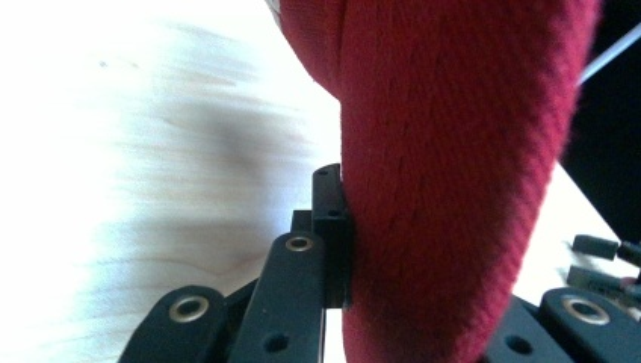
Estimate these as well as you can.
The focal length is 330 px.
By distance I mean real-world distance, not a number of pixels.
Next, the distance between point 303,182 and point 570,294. 7.6 inches
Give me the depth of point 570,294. 2.5 inches
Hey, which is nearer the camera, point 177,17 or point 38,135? Point 38,135
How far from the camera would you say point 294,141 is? 10.4 inches
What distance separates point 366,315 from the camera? 3.2 inches
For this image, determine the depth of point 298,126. 11.0 inches
